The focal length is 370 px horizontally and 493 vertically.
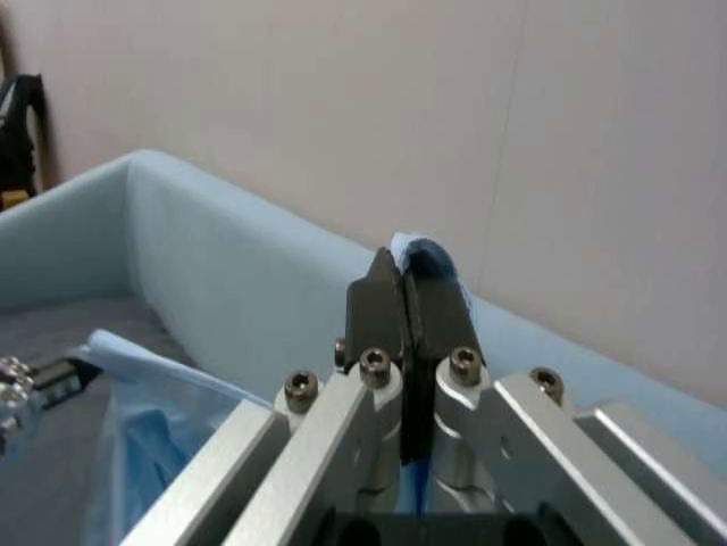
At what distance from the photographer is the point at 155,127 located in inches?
51.91

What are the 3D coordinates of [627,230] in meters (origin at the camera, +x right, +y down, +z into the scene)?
(0.353, -0.042, 0.483)

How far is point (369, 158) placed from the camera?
73.8 centimetres

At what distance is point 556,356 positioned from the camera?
50.0cm

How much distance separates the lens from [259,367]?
2.811 feet

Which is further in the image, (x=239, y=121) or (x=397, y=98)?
(x=239, y=121)

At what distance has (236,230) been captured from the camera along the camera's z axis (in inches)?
33.73

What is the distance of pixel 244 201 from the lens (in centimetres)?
92.2

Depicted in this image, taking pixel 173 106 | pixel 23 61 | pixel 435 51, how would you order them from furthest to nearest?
pixel 23 61 > pixel 173 106 > pixel 435 51

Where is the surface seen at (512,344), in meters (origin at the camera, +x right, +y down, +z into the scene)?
(0.215, 0.075, 0.518)

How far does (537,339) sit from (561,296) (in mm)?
67

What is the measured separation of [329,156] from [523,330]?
18.76 inches

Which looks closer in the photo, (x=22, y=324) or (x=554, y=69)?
(x=554, y=69)

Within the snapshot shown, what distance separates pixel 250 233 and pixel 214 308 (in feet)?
0.754

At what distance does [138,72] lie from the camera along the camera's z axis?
134.6 cm

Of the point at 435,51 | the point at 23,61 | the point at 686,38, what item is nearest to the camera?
the point at 686,38

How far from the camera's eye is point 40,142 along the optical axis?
8.008 ft

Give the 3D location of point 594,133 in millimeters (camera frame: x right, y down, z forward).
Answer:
(315, -139, 492)

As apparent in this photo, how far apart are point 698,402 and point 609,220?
0.191 metres

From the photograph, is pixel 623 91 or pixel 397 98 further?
pixel 397 98

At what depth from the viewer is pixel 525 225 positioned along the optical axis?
56.6cm

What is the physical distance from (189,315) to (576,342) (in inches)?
37.68

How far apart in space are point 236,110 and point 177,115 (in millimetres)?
339
